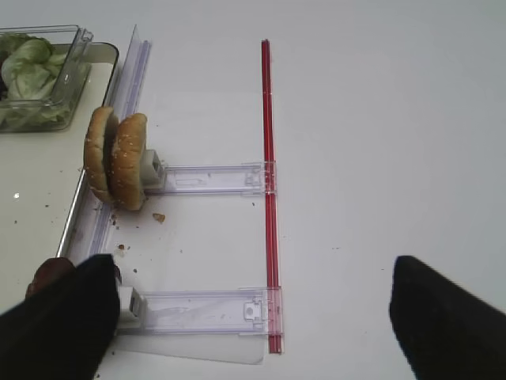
* **gap fingertips the red strip:** 24.9 cm
